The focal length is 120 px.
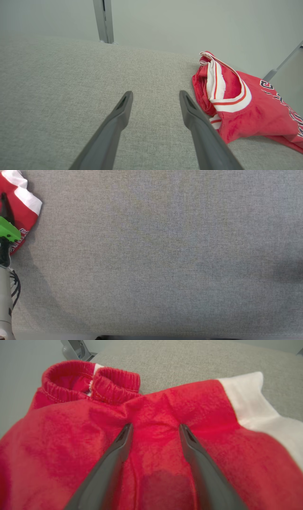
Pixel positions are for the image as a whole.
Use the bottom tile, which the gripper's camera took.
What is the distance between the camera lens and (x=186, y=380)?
0.458 ft

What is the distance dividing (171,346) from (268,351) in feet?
0.50

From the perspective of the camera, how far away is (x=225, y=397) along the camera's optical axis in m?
0.09

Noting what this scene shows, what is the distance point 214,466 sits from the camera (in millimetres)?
65

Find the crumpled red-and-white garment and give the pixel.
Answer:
[59, 439]

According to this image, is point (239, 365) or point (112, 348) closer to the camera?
point (239, 365)

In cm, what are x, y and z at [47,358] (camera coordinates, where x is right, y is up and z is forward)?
(-34.2, 20.8, 36.1)

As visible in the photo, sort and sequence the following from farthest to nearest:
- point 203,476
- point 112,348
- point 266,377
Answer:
point 112,348 → point 266,377 → point 203,476

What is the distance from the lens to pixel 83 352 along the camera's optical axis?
0.64 meters

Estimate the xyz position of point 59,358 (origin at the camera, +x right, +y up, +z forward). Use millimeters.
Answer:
(-328, 226, 398)

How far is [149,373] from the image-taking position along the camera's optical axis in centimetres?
15.4

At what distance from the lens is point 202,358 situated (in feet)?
0.53

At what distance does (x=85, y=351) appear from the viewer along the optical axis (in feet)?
2.14

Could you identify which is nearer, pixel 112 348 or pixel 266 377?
pixel 266 377

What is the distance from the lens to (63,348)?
1.298 ft

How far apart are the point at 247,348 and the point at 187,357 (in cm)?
9.9

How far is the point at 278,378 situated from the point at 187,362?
0.11 meters

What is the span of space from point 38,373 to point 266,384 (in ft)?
1.83
